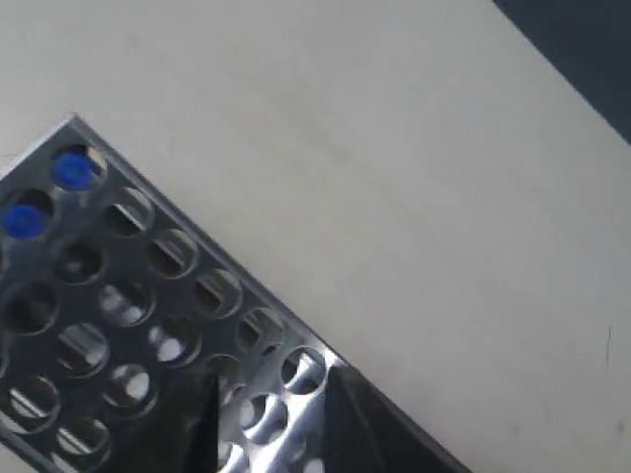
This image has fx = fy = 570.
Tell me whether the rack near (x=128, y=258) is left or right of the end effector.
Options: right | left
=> left
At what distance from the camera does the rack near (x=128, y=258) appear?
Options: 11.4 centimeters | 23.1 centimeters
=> 23.1 centimeters
